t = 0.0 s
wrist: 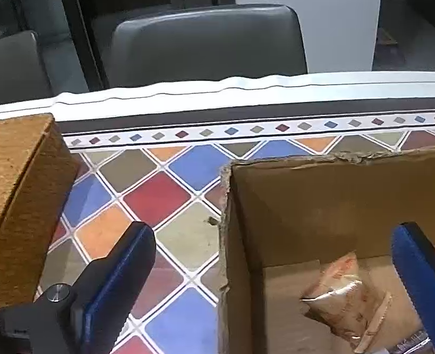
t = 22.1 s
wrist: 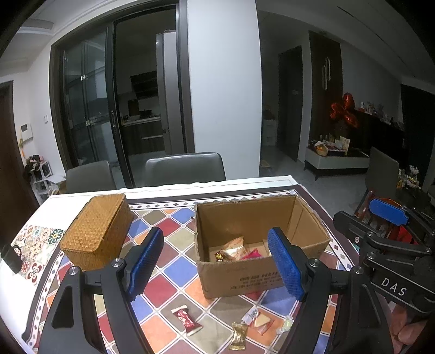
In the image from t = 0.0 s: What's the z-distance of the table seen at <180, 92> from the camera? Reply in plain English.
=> 0.559 metres, roughly.
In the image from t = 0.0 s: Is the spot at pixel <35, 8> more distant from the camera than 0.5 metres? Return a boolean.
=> true
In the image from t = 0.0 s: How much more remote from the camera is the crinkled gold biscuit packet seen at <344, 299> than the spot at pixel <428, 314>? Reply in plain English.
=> The gap is 0.164 metres.
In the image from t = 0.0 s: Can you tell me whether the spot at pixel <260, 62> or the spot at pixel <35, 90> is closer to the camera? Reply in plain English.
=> the spot at pixel <260, 62>
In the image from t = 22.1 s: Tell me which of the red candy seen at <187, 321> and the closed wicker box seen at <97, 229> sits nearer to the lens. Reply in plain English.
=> The red candy is closer to the camera.
